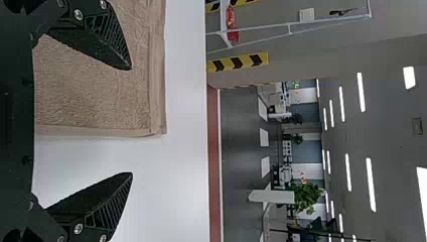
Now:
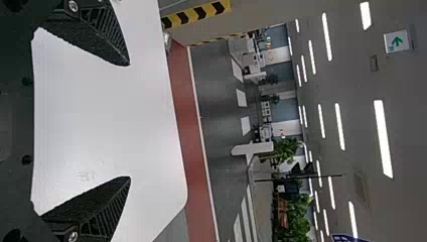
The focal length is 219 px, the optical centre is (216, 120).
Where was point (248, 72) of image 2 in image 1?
[273, 110]
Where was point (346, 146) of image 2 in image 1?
[378, 208]
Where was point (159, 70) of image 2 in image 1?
[200, 195]
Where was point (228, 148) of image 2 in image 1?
[245, 191]
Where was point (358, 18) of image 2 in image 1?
[400, 78]
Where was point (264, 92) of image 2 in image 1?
[287, 130]
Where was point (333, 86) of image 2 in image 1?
[365, 138]
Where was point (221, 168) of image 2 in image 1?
[236, 216]
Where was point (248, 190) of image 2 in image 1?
[261, 238]
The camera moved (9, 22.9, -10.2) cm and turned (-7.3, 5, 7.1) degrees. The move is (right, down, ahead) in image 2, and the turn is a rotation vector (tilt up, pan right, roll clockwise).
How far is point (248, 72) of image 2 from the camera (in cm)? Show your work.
In image 1: (273, 110)
Lens distortion: small
Corrected for the turn = (273, 110) rotated by (7.3, -5, -7.1) degrees = (250, 76)
Parallax in y = 76 - 72 = 4 px, too small to triangulate
Estimated depth ≈ 917.7 cm
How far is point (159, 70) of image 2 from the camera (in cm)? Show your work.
In image 1: (200, 195)
Lens distortion: small
Corrected for the turn = (200, 195) rotated by (7.3, -5, -7.1) degrees = (189, 168)
Parallax in y = 168 - 70 = 98 px
Pixels from centre = 168 - 120 = 48 px
Depth = (focal length · move down - pixels from centre · move ahead) / parallax = (219 · 22.9 - 48 · (-10.2)) / 98 = (5015.1 - (-489.6)) / 98 = 5504.7 / 98 = 56.2 cm
